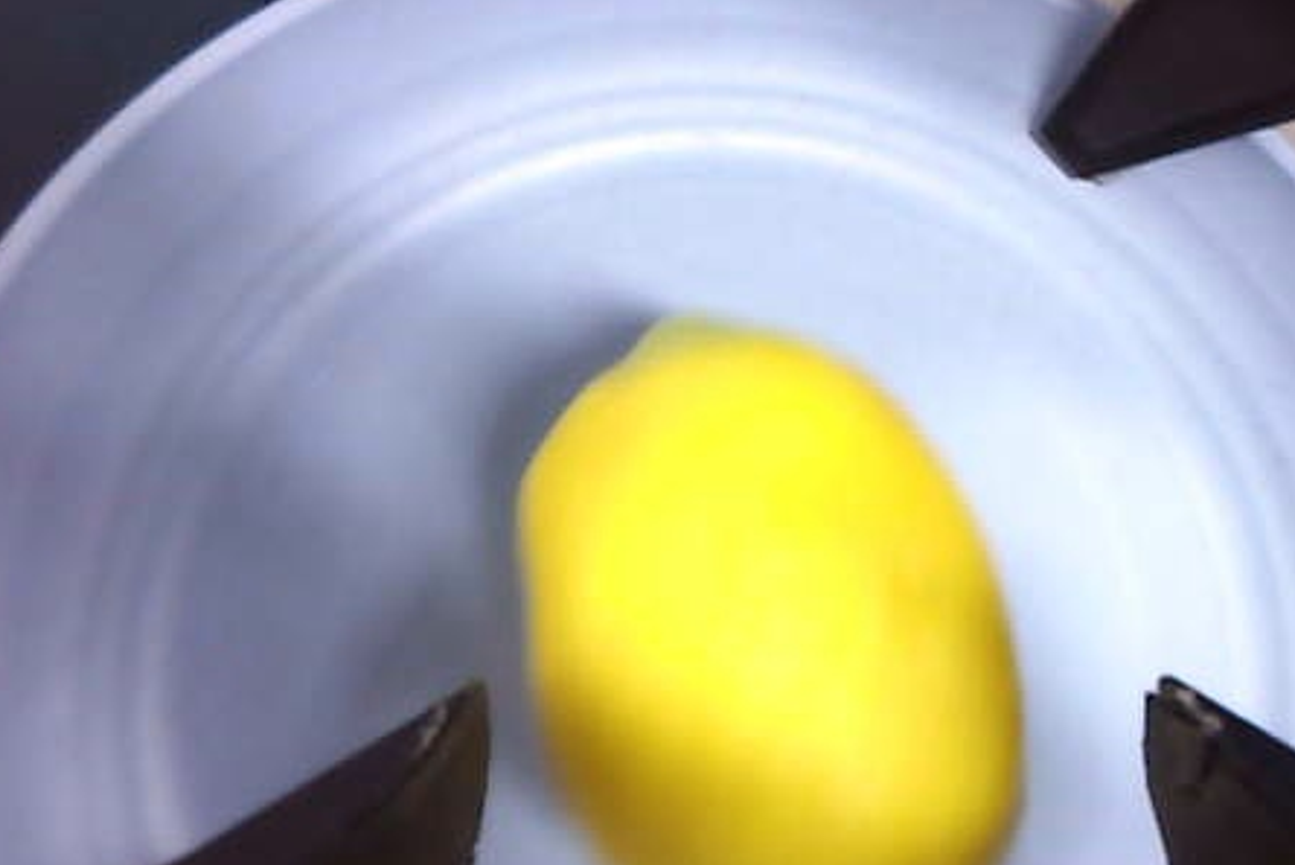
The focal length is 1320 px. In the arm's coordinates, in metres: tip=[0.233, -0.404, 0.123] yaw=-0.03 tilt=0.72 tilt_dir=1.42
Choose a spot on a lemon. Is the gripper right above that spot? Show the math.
Lemon: pixel (766, 648)
Spot straight below the gripper: (801, 759)
Error right in the picture ~ -0.004 m
Error up in the picture ~ 0.013 m
Picture right, in the arm's axes = (cos(yaw), sin(yaw)) = (cos(-0.03), sin(-0.03)) = (1.000, -0.030)
Picture up, in the arm's axes = (-sin(yaw), cos(yaw)) = (0.030, 1.000)
Move = error right * picture right + error up * picture up = -0.004 * (1.000, -0.030) + 0.013 * (0.030, 1.000) = (-0.004, 0.013) m
New position = tip + move = (0.233, -0.404) + (-0.004, 0.013) = (0.229, -0.391) m
Distance to move = sqrt((-0.004)**2 + 0.013**2) = 0.014 m
Lined up (within 0.02 m)? 0.014 < 0.02, so yes
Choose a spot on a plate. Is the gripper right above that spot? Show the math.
Plate: pixel (222, 403)
Spot straight below the gripper: (801, 759)
Error right in the picture ~ -0.086 m
Error up in the picture ~ 0.058 m
Picture right, in the arm's axes = (cos(yaw), sin(yaw)) = (cos(-0.03), sin(-0.03)) = (1.000, -0.030)
Picture up, in the arm's axes = (-sin(yaw), cos(yaw)) = (0.030, 1.000)
Move = error right * picture right + error up * picture up = -0.086 * (1.000, -0.030) + 0.058 * (0.030, 1.000) = (-0.084, 0.061) m
New position = tip + move = (0.233, -0.404) + (-0.084, 0.061) = (0.149, -0.343) m
Distance to move = sqrt((-0.084)**2 + 0.061**2) = 0.104 m
Lined up (within 0.02 m)? 0.104 >= 0.02, so no
